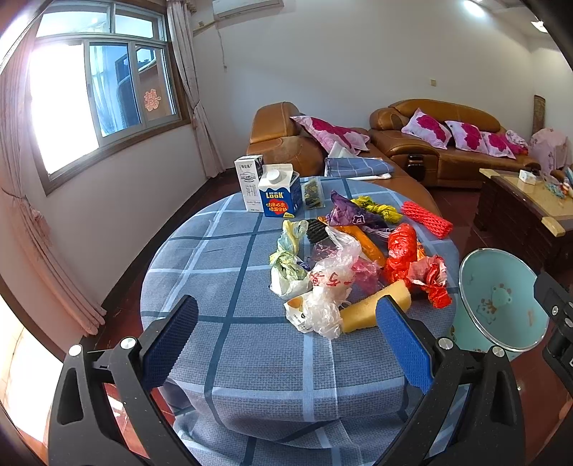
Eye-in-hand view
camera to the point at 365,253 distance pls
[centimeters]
31.2

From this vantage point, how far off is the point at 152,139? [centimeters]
155.5

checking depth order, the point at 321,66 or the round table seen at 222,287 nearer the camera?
round table seen at 222,287

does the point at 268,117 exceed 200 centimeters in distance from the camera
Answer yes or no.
no

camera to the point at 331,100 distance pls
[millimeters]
2199

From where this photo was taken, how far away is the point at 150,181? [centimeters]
156.5

